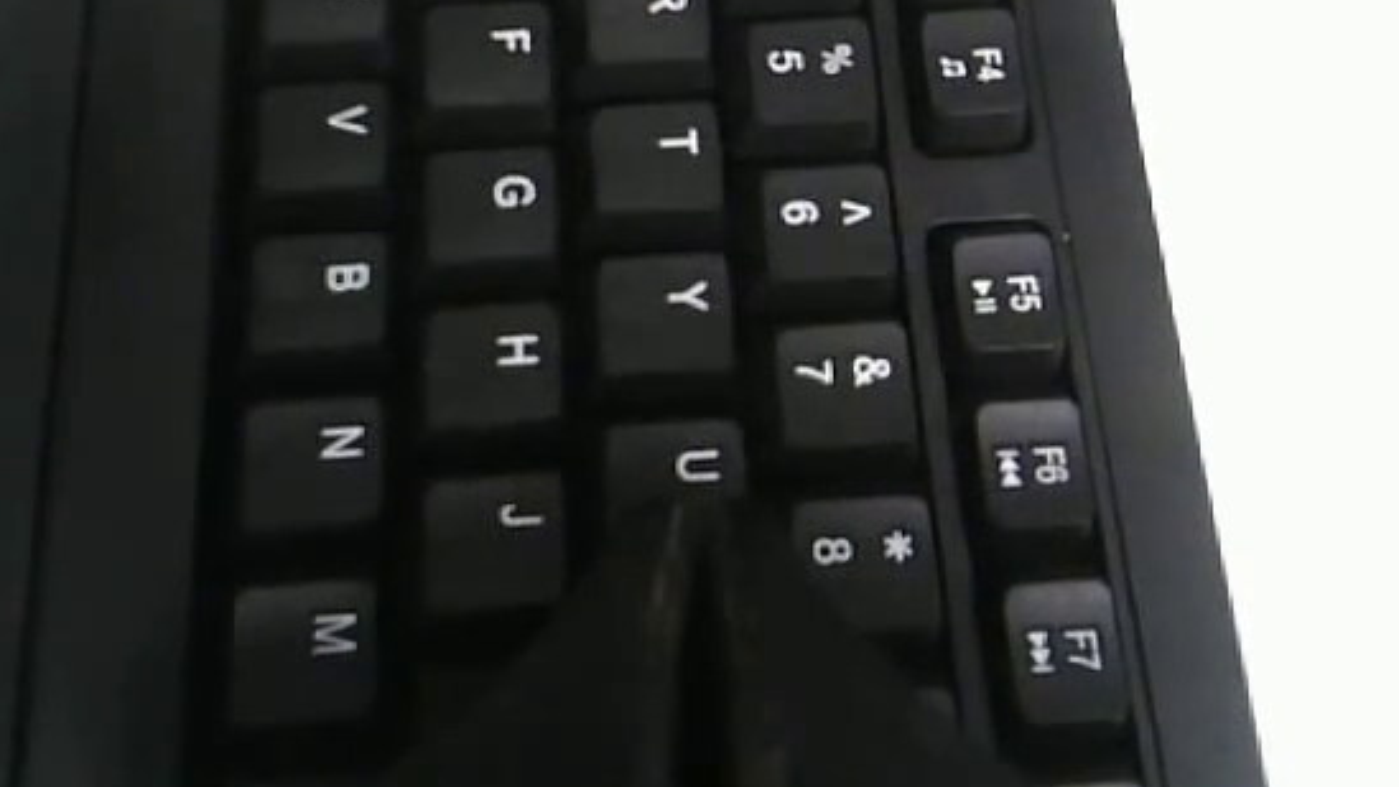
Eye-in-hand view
1. Would the key at (312,457) make it through a 0.028 metres-wide passage?
Yes.
2. Please compute the straight-line distance between the key at (312,457) and the keyboard at (482,151). (Unit: metres) Round it. Number only.
0.04
